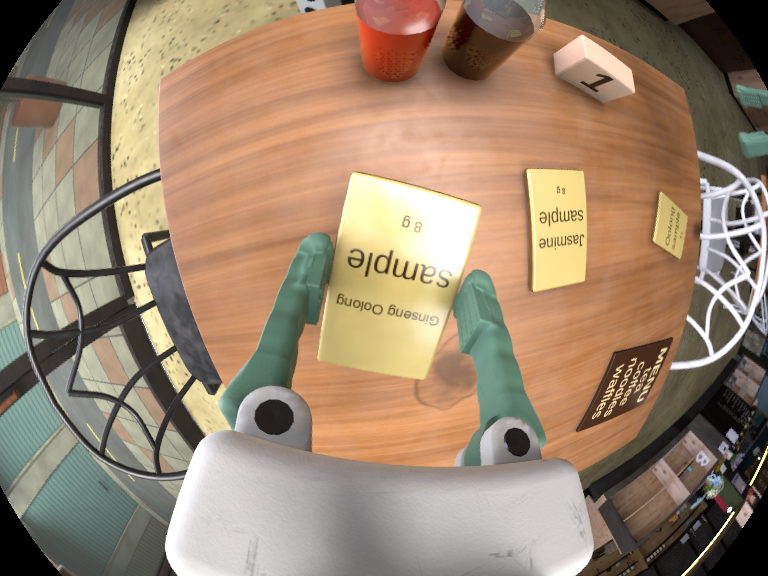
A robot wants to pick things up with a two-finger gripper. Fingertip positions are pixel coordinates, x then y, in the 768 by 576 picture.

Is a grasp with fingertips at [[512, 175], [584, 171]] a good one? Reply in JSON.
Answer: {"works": false, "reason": "off_balance"}

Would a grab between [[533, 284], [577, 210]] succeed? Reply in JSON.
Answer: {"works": false, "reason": "too_narrow"}

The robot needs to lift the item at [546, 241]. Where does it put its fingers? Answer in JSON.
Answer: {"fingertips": [[517, 232], [589, 225]]}

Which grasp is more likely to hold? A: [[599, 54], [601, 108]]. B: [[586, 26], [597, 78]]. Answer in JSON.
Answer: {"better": "A", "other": "finger_hits_object"}

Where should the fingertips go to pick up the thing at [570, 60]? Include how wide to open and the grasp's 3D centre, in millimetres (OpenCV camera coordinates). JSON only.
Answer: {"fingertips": [[570, 36], [609, 114]], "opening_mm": 88, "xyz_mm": [199, -205, 130]}

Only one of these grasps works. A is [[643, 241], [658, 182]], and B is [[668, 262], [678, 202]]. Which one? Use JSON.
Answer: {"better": "B", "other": "slips"}

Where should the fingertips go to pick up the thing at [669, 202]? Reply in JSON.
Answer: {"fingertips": [[663, 259], [673, 198]]}

